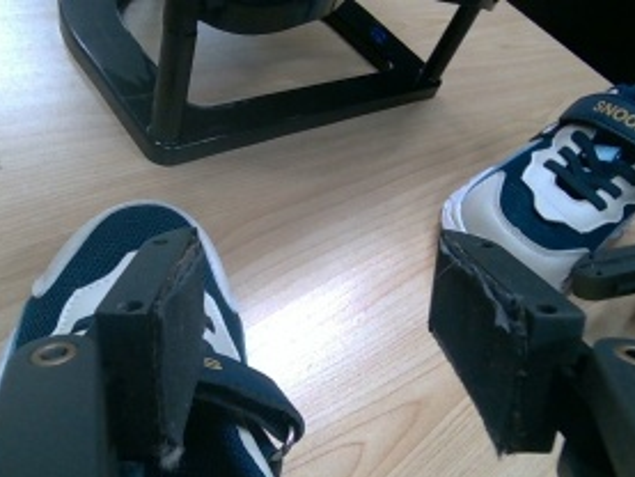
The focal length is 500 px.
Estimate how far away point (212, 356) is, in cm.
11.3
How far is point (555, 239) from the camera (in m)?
0.28
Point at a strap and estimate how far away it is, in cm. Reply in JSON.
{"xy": [606, 111], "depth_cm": 30.3}
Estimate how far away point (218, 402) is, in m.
0.11
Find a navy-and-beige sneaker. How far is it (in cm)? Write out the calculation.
Location: (551, 200)
Opposite edges: (550, 127), (631, 215)
Size in pixels = √((631 - 550)² + (215 - 127)²) = 120 px
Physical size ≈ 7.4 cm
Distance = focal length · physical size / size in pixels = 500 · 7.4 / 120 = 30.8 cm
